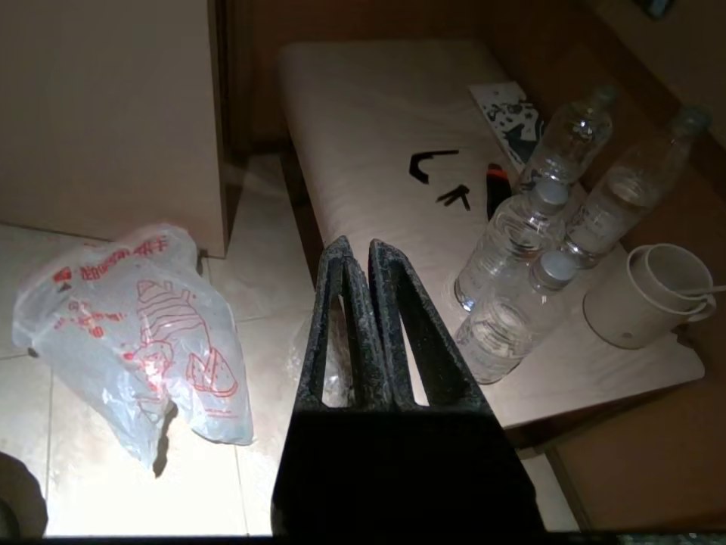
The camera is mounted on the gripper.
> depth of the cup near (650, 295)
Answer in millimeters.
Roughly 549 millimeters
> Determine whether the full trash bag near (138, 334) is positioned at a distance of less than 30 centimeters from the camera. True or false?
False
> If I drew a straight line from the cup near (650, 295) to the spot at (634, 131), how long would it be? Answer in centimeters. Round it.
Roughly 26 centimeters
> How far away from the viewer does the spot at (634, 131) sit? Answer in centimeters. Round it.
Roughly 68 centimeters
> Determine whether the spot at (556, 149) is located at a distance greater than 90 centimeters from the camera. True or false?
False
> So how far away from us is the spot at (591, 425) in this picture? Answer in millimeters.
Roughly 840 millimeters
